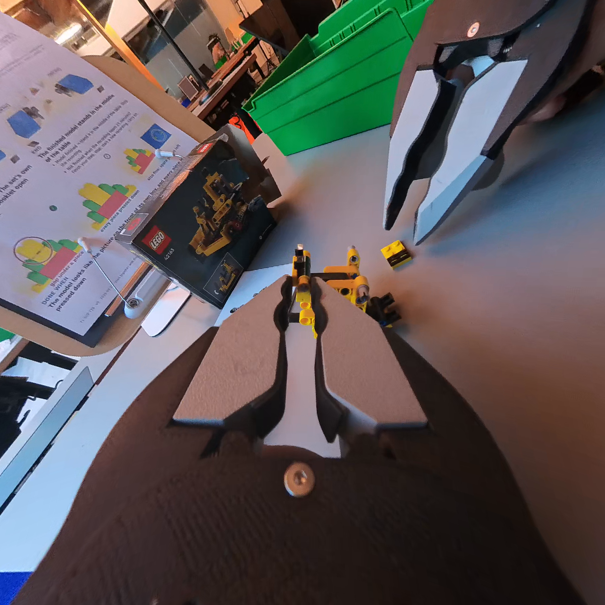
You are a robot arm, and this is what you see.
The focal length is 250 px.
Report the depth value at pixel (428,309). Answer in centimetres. 17
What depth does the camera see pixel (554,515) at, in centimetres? 10
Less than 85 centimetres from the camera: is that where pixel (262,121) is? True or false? True
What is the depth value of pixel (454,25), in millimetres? 142
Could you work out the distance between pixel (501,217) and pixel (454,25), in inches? 4
